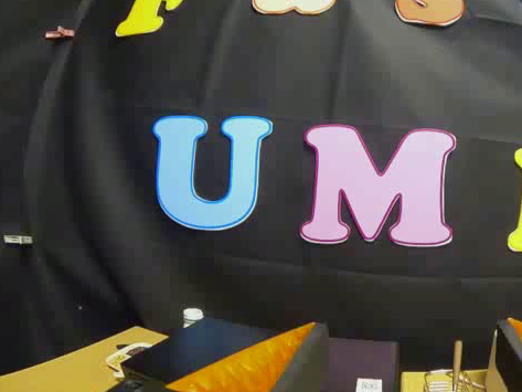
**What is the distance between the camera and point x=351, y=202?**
About 0.827 m

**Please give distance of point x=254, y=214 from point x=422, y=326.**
About 0.516 m

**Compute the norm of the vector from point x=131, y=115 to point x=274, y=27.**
About 0.490 m

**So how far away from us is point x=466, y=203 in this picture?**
About 0.751 m

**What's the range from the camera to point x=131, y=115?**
About 0.997 m

